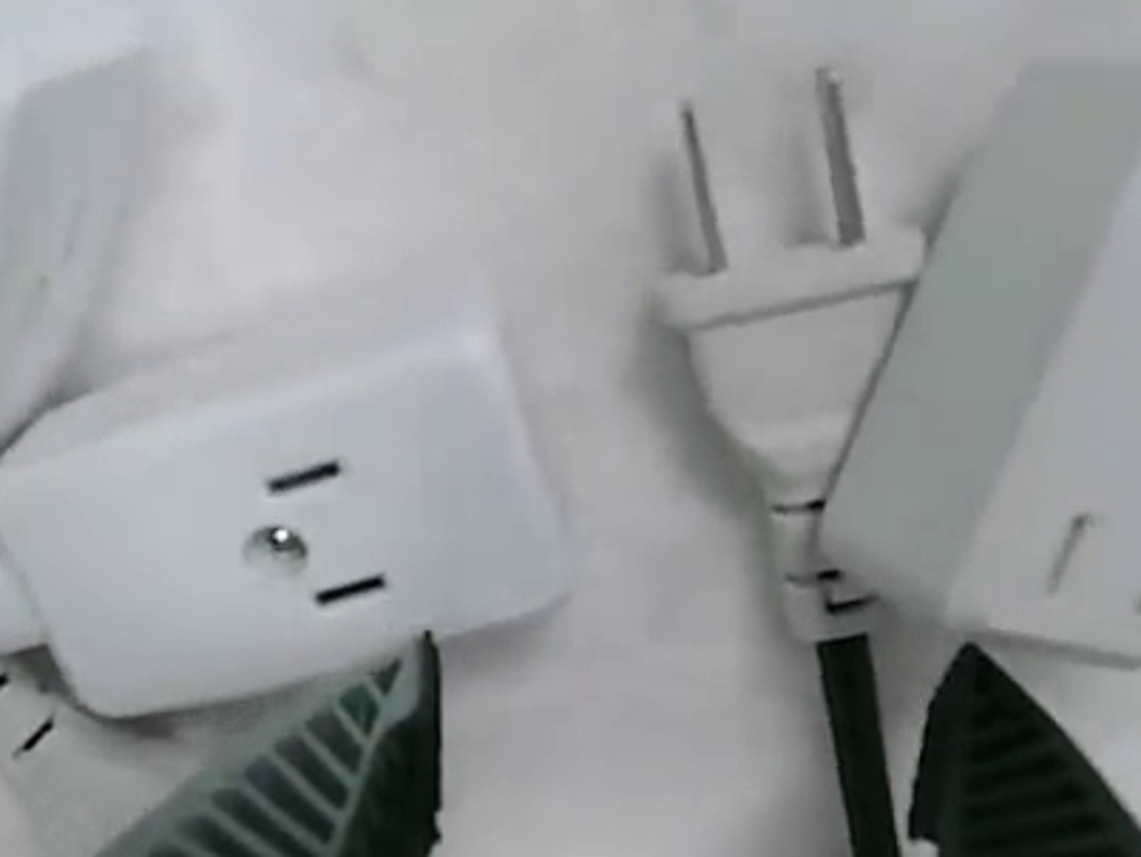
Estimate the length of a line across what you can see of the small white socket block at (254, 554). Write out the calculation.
Real span ≈ 3.1 cm
Edge pixels: (198, 357), (291, 682)
Span in the image = √((291 − 198)² + (682 − 357)²) = 338 px
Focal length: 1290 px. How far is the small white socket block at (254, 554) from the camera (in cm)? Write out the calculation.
Depth = focal length × real span ÷ span in the image = 1290 × 3.1 ÷ 338 = 11.8 cm
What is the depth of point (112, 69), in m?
0.11
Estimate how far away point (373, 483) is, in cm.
11.4
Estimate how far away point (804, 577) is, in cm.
12.1
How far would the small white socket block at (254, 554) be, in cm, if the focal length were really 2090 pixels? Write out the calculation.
Depth = focal length × real span ÷ span in the image = 2090 × 3.1 ÷ 338 = 19.2 cm
